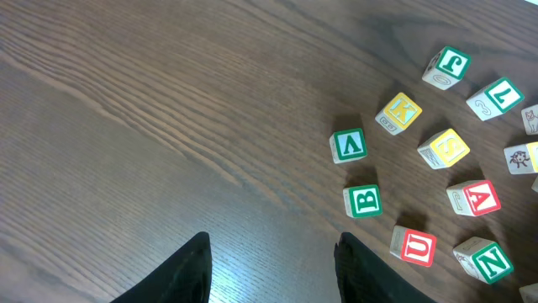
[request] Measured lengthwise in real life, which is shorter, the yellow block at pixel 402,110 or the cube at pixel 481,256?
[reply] The yellow block
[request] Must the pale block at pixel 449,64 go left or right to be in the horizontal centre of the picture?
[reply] Left
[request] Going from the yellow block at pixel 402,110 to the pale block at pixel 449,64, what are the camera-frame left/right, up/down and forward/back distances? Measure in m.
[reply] Right 0.053 m; up 0.050 m; forward 0.004 m
